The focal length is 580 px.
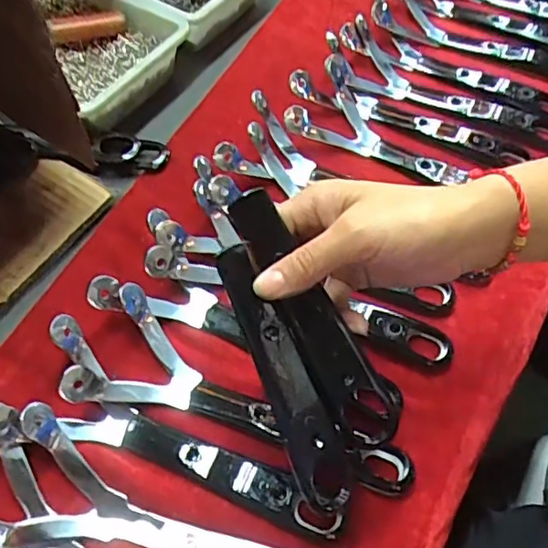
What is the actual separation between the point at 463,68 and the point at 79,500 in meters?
0.494

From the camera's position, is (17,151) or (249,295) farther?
(17,151)

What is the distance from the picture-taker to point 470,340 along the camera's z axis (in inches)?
16.66

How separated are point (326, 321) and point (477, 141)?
0.285m

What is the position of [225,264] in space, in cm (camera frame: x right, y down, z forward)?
(-2.5, -0.5, 29.3)

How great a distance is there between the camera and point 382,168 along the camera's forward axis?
1.678ft

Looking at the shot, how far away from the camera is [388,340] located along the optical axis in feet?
1.335

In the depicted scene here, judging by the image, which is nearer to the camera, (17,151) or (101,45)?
(17,151)

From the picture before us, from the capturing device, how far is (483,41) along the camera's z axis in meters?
0.587

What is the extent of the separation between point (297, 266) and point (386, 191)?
0.057m

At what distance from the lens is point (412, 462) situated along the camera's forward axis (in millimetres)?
371

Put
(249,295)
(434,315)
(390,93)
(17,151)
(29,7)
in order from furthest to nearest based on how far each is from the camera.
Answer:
1. (390,93)
2. (17,151)
3. (434,315)
4. (29,7)
5. (249,295)

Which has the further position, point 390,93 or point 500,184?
point 390,93

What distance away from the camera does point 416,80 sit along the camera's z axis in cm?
56.6

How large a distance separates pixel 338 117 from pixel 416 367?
0.802ft

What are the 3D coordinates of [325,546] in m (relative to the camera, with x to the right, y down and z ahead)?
(0.031, 0.162, 0.345)

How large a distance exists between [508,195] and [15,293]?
34.9 centimetres

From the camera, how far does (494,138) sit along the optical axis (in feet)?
1.657

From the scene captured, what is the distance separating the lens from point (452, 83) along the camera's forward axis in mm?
549

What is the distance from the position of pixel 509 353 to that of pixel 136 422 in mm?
272

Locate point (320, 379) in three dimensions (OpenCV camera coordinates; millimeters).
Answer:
(24, 55, 302)

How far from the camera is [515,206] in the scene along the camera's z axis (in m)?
0.296

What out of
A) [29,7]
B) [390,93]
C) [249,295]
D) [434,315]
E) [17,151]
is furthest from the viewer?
[390,93]
